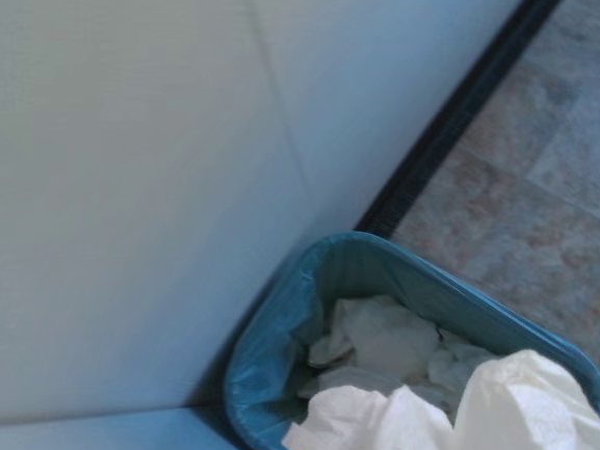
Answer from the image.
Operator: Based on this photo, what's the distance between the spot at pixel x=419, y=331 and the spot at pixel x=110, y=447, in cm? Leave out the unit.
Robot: 49.0
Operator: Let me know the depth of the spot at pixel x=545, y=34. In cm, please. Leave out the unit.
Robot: 114.3
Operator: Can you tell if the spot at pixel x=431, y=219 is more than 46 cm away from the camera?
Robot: yep
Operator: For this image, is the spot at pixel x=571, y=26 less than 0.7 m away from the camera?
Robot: nope
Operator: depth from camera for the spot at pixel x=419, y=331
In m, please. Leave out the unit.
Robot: 0.841
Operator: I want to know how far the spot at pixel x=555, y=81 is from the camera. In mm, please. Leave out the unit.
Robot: 1117
